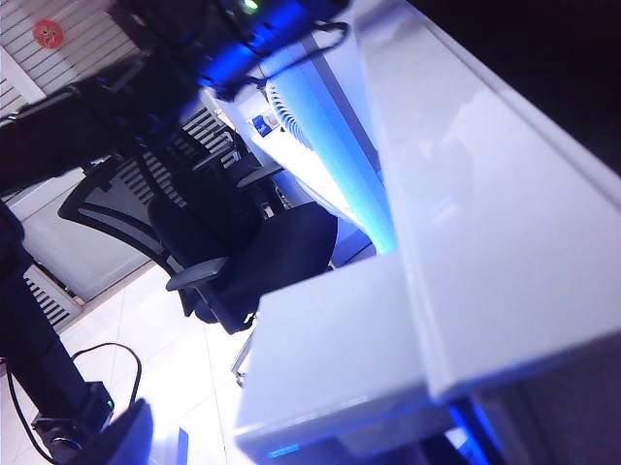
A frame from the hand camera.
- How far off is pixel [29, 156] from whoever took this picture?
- 34.9 cm
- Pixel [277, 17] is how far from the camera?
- 26.5 cm
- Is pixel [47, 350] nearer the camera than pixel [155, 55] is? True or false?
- false
